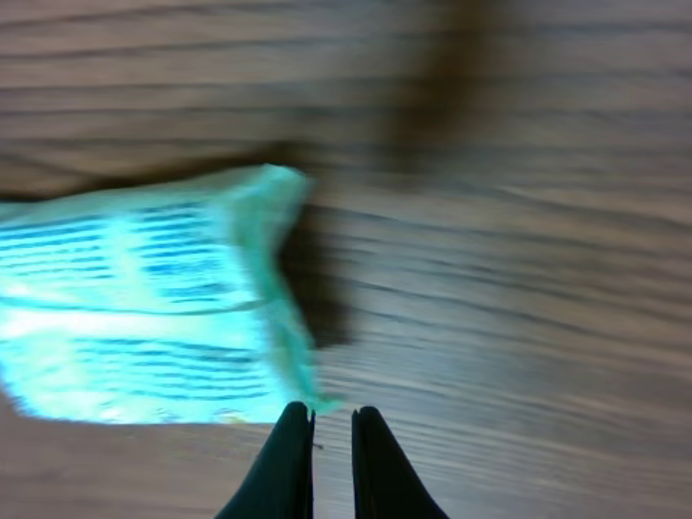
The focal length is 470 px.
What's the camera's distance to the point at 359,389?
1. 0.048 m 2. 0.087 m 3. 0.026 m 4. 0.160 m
4

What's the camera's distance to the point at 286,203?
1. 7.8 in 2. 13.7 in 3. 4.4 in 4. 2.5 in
3

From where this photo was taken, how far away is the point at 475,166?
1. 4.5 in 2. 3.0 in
1

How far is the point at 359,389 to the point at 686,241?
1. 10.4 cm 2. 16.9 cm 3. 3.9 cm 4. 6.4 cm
1

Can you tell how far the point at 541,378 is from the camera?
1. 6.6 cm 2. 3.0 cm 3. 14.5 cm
3

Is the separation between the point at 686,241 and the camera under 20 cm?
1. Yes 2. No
1

